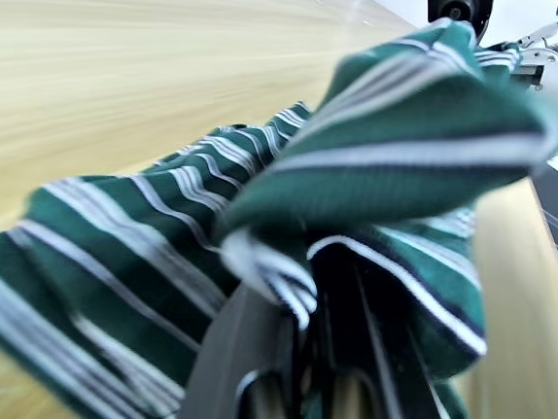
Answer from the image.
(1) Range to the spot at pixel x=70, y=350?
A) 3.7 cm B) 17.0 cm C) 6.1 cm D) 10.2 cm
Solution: D
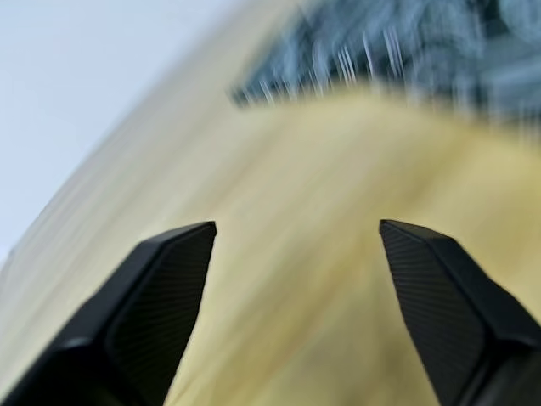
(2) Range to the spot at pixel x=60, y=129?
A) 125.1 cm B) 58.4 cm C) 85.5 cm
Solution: B
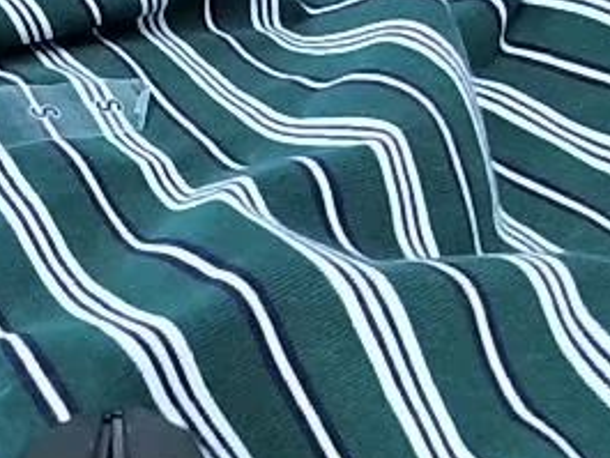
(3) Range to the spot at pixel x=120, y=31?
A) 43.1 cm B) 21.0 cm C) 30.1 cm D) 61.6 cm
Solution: B
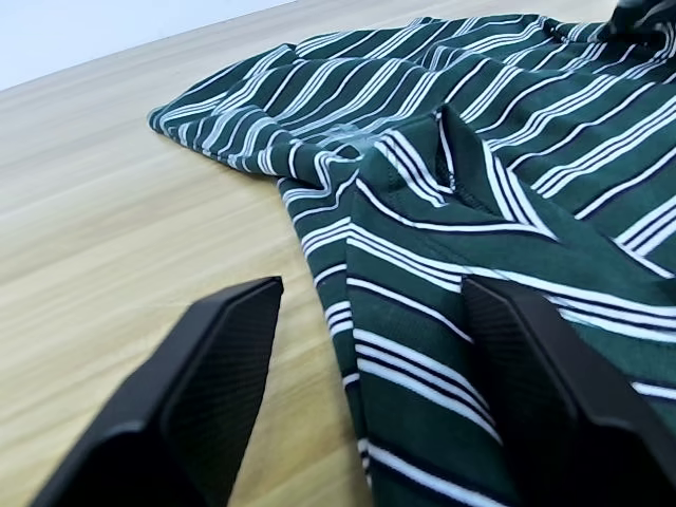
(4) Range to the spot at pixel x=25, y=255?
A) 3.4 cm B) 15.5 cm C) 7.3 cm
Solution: B
